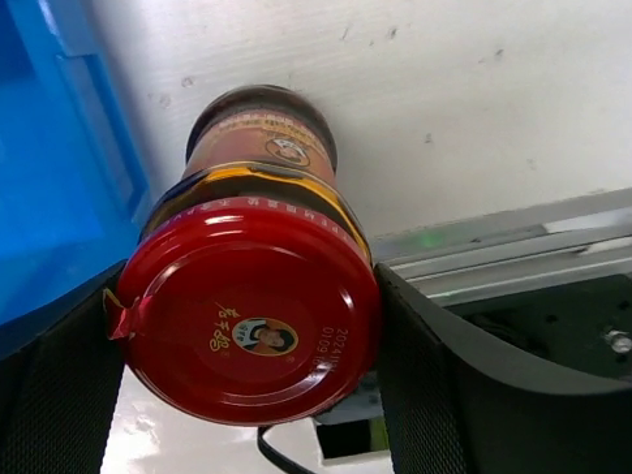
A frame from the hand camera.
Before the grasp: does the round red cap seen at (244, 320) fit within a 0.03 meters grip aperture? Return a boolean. False
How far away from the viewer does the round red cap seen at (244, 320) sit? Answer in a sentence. The round red cap seen at (244, 320) appears at a camera distance of 5 inches.
